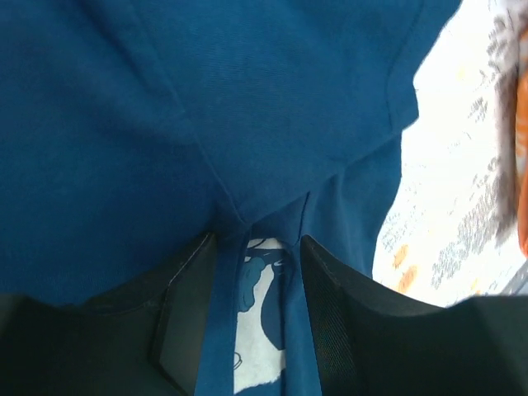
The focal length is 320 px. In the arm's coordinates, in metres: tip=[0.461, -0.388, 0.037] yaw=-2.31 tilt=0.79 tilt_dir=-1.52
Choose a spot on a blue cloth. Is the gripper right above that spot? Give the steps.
Blue cloth: at (162, 121)
Where the gripper would land: (246, 234)
Error right in the picture ≈ -0.036 m
Error up in the picture ≈ 0.055 m
Picture right, in the arm's axes = (cos(yaw), sin(yaw)) = (cos(-2.31), sin(-2.31)) = (-0.674, -0.739)
Picture up, in the arm's axes = (-sin(yaw), cos(yaw)) = (0.739, -0.674)
Move = error right × picture right + error up × picture up = -0.036 × (-0.674, -0.739) + 0.055 × (0.739, -0.674) = (0.065, -0.010) m
Target = tip + move = (0.461, -0.388) + (0.065, -0.010) = (0.526, -0.398) m
Distance to move = √(0.065² + (-0.010)²) = 0.066 m
Lined up (within 0.02 m)? 0.066 ≥ 0.02, so no
